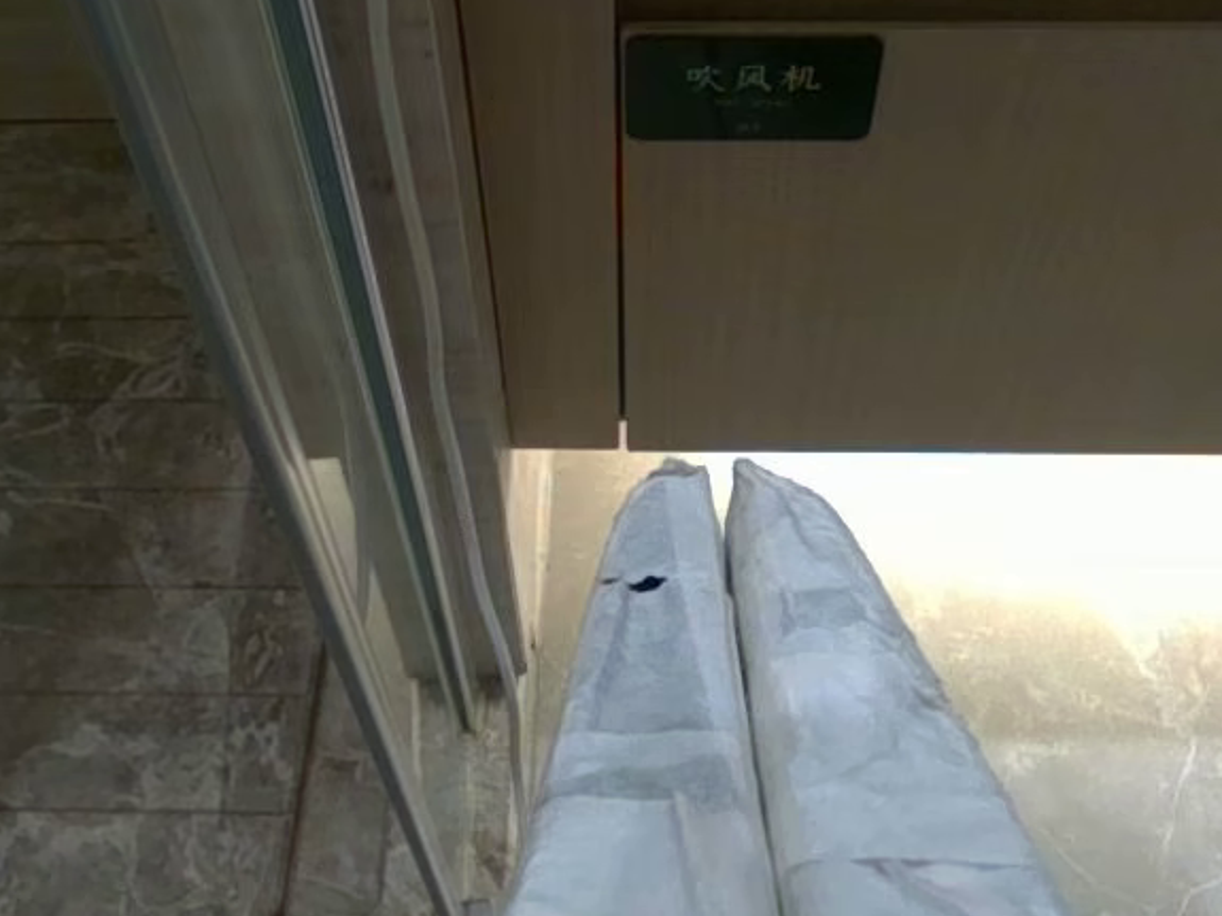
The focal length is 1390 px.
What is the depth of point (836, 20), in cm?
49.2
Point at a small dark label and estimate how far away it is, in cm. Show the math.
Location: (713, 83)
Opposite edges: (623, 87), (876, 87)
Apparent span = 876 - 623 = 253 px
Actual span ≈ 9.3 cm
Distance from the camera = focal length × actual span / apparent span = 1390 × 9.3 / 253 = 51.1 cm
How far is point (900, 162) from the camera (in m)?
0.544
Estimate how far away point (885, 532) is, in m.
0.893
